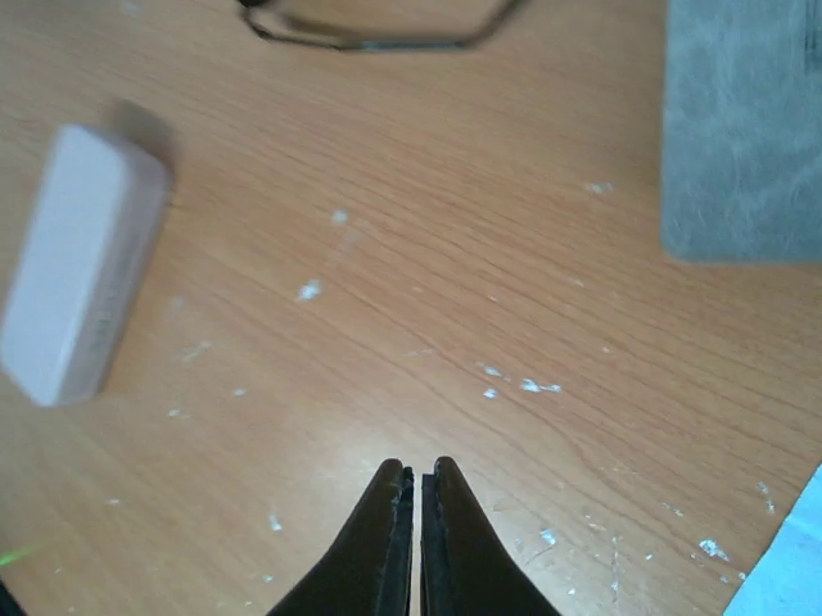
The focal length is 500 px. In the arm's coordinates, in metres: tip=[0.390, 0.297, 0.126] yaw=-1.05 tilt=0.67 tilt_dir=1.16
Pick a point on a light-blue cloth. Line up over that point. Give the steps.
Light-blue cloth: pixel (784, 584)
Where the gripper would land: (544, 397)
Error right in the picture ≈ 0.076 m
Error up in the picture ≈ -0.058 m
Picture right, in the arm's axes = (cos(yaw), sin(yaw)) = (cos(-1.05), sin(-1.05)) = (0.498, -0.867)
Picture up, in the arm's axes = (-sin(yaw), cos(yaw)) = (0.867, 0.498)
Move = error right × picture right + error up × picture up = 0.076 × (0.498, -0.867) + (-0.058) × (0.867, 0.498) = (-0.012, -0.095) m
Target = tip + move = (0.390, 0.297) + (-0.012, -0.095) = (0.378, 0.202) m
Length of the move = √((-0.012)² + (-0.095)²) = 0.096 m
Already lined up (within 0.02 m)? 0.096 ≥ 0.02, so no
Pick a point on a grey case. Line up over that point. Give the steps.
Grey case: pixel (743, 64)
Where the gripper would land: (544, 397)
Error right in the picture ≈ 0.065 m
Error up in the picture ≈ 0.099 m
Picture right, in the arm's axes = (cos(yaw), sin(yaw)) = (cos(-1.05), sin(-1.05)) = (0.498, -0.867)
Picture up, in the arm's axes = (-sin(yaw), cos(yaw)) = (0.867, 0.498)
Move = error right × picture right + error up × picture up = 0.065 × (0.498, -0.867) + 0.099 × (0.867, 0.498) = (0.118, -0.007) m
Target = tip + move = (0.390, 0.297) + (0.118, -0.007) = (0.508, 0.290) m
Length of the move = √(0.118² + (-0.007)²) = 0.118 m
Already lined up (within 0.02 m)? 0.118 ≥ 0.02, so no
